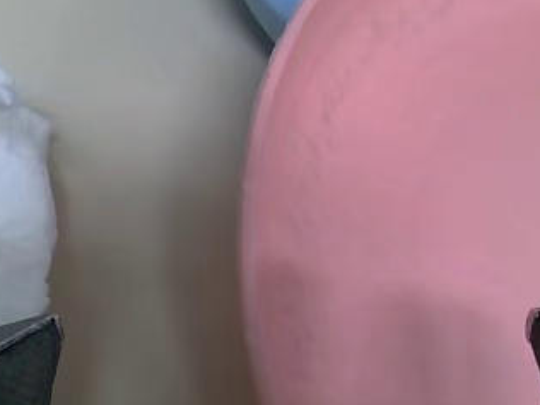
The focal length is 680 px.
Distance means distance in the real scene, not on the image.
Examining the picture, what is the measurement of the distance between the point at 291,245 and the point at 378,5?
2.36 inches

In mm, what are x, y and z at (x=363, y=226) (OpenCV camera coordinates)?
(19, 5, 142)

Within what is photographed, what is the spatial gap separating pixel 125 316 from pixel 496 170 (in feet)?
0.31

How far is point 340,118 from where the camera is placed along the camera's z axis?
147 millimetres

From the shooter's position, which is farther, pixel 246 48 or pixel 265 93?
pixel 246 48

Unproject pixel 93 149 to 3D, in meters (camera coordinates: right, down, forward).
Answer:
(-0.043, -0.013, 0.163)

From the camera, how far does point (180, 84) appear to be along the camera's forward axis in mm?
185

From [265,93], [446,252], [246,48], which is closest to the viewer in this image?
[265,93]

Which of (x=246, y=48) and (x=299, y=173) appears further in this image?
(x=246, y=48)

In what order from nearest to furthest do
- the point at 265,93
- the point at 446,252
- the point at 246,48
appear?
1. the point at 265,93
2. the point at 446,252
3. the point at 246,48

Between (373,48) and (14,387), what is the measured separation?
109mm

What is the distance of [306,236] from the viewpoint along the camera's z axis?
134 mm

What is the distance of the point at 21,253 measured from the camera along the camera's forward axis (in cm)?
12.3

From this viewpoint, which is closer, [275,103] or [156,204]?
[275,103]

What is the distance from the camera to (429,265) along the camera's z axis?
0.15 metres

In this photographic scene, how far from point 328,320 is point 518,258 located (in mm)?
53

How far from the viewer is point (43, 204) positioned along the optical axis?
12.9 cm

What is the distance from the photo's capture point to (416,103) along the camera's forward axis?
161mm

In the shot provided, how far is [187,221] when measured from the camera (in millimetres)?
159

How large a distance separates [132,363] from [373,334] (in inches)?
1.94

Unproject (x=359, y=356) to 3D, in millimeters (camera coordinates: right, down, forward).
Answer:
(18, 30, 131)

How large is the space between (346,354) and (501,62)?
0.09 metres

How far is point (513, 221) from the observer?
6.37 inches
